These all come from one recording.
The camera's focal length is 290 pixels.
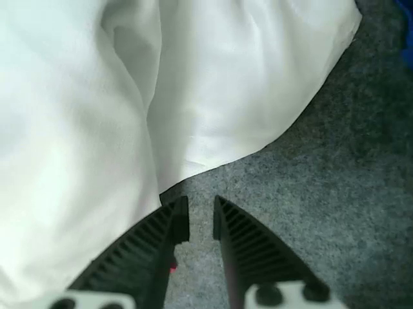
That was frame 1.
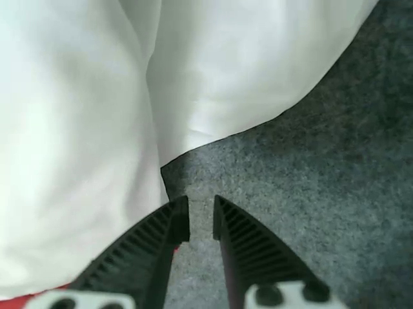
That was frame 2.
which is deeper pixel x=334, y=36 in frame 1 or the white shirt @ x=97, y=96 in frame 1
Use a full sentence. Of pixel x=334, y=36 in frame 1 and the white shirt @ x=97, y=96 in frame 1, the camera is farther from pixel x=334, y=36 in frame 1.
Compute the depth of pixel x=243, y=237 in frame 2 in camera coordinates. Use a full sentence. Seen from the camera, pixel x=243, y=237 in frame 2 lies at a depth of 92 mm.
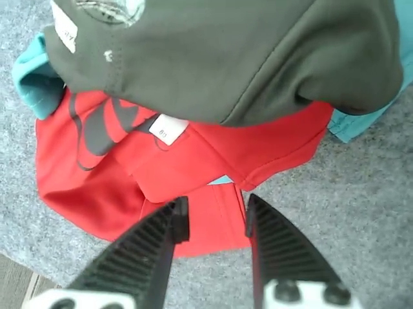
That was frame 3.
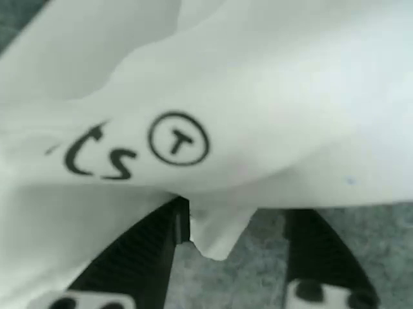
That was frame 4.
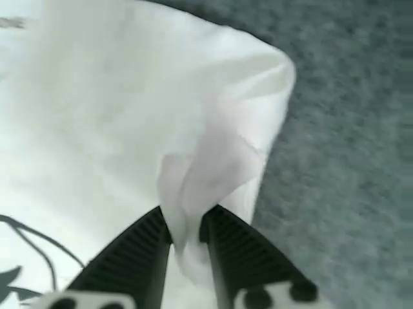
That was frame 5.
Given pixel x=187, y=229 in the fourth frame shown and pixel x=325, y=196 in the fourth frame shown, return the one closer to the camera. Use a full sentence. From the camera's viewpoint, the closer of pixel x=187, y=229 in the fourth frame shown and pixel x=325, y=196 in the fourth frame shown is pixel x=325, y=196 in the fourth frame shown.
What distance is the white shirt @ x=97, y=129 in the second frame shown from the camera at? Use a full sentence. The white shirt @ x=97, y=129 in the second frame shown has a depth from the camera of 105 mm.
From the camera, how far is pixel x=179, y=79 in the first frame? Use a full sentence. The depth of pixel x=179, y=79 in the first frame is 171 mm.
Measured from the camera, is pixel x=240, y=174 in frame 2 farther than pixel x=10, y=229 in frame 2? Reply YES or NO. YES
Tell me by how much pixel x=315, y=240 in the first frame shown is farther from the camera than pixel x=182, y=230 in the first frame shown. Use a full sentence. Subtracting the depth of pixel x=182, y=230 in the first frame shown from that of pixel x=315, y=240 in the first frame shown gives 57 mm.
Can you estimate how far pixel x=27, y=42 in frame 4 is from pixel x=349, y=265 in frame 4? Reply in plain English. Straight-line distance, pixel x=349, y=265 in frame 4 to pixel x=27, y=42 in frame 4: 138 mm.
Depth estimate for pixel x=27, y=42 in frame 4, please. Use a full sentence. The depth of pixel x=27, y=42 in frame 4 is 97 mm.
